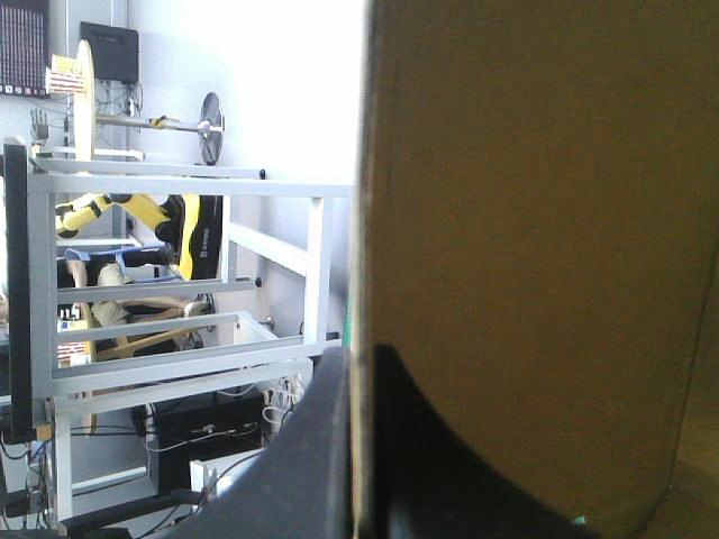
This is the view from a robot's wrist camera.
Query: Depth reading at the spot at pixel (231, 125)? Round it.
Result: 3.2m
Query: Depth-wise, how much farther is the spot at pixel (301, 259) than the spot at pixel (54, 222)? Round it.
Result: 0.6m
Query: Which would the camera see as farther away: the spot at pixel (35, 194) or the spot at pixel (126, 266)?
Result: the spot at pixel (126, 266)
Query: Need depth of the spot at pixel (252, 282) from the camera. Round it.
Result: 3.0m
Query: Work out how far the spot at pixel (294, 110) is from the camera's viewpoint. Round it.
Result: 2.5m
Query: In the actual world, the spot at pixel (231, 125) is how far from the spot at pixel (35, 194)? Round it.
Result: 1.8m
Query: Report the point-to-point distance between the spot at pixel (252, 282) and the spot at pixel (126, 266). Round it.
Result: 1.7m
